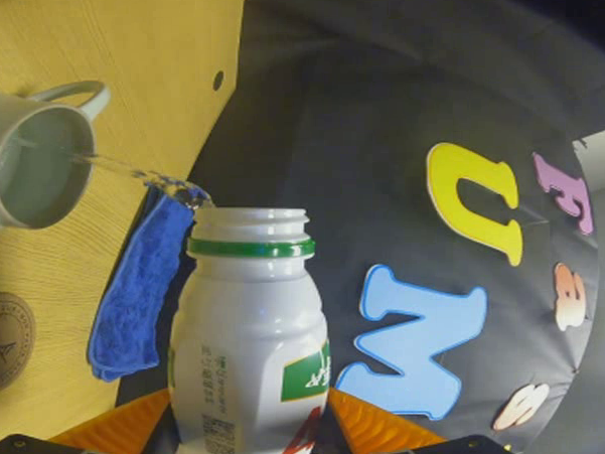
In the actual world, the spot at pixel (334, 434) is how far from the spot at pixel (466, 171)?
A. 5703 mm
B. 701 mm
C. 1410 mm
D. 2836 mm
B. 701 mm
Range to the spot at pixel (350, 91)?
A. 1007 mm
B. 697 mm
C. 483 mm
B. 697 mm
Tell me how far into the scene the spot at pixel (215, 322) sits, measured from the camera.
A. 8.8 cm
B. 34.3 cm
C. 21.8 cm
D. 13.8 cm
A. 8.8 cm
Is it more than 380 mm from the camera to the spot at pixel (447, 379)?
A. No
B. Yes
B. Yes
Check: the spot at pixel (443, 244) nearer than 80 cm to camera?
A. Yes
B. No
A. Yes
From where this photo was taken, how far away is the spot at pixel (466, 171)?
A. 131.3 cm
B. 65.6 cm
B. 65.6 cm
